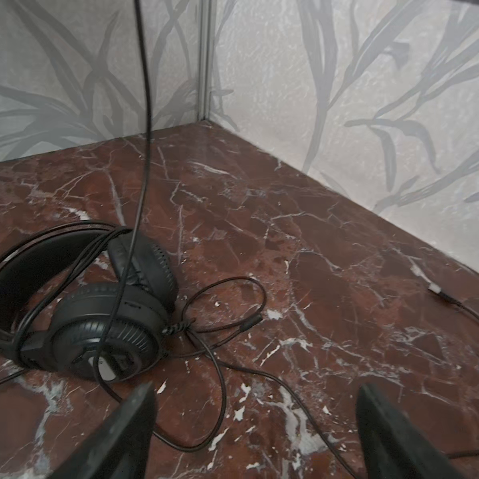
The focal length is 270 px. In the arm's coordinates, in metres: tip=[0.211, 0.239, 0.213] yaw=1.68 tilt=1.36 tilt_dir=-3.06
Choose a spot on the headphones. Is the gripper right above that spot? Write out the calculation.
Headphones: at (58, 348)
Spot straight below the gripper: below the image
Error right in the image ≈ -0.144 m
Error up in the image ≈ 0.082 m
Image right, in the arm's axes = (cos(yaw), sin(yaw)) = (cos(1.68), sin(1.68)) = (-0.109, 0.994)
Image up, in the arm's axes = (-sin(yaw), cos(yaw)) = (-0.994, -0.109)
Move = error right × image right + error up × image up = -0.144 × (-0.109, 0.994) + 0.082 × (-0.994, -0.109) = (-0.066, -0.152) m
Goal = tip + move = (0.211, 0.239) + (-0.066, -0.152) = (0.145, 0.087) m
Distance to move = √((-0.066)² + (-0.152)²) = 0.166 m
Lined up (within 0.02 m)? 0.166 ≥ 0.02, so no
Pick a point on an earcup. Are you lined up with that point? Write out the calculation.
Earcup: at (130, 355)
Spot straight below the gripper: below the image
Error right in the image ≈ -0.089 m
Error up in the image ≈ 0.086 m
Image right, in the arm's axes = (cos(yaw), sin(yaw)) = (cos(1.68), sin(1.68)) = (-0.109, 0.994)
Image up, in the arm's axes = (-sin(yaw), cos(yaw)) = (-0.994, -0.109)
Move = error right × image right + error up × image up = -0.089 × (-0.109, 0.994) + 0.086 × (-0.994, -0.109) = (-0.076, -0.098) m
Goal = tip + move = (0.211, 0.239) + (-0.076, -0.098) = (0.135, 0.141) m
Distance to move = √((-0.076)² + (-0.098)²) = 0.124 m
Lined up (within 0.02 m)? 0.124 ≥ 0.02, so no
